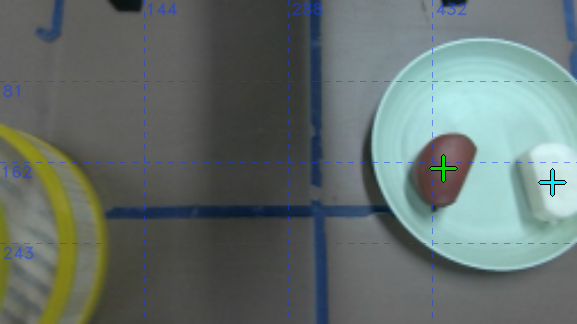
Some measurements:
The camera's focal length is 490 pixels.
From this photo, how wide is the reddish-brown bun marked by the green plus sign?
approximately 0.045 m
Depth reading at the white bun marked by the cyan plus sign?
approximately 0.404 m
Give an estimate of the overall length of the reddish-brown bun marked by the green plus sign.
approximately 0.063 m
